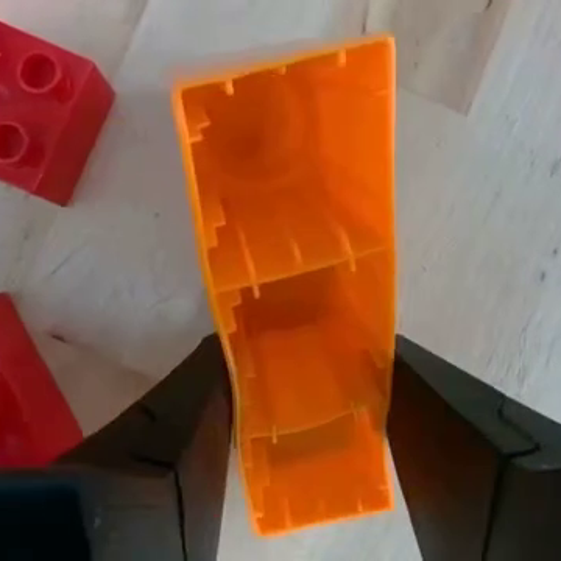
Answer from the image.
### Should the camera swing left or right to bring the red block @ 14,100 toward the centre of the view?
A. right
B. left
B

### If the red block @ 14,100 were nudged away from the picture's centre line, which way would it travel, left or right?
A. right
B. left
B

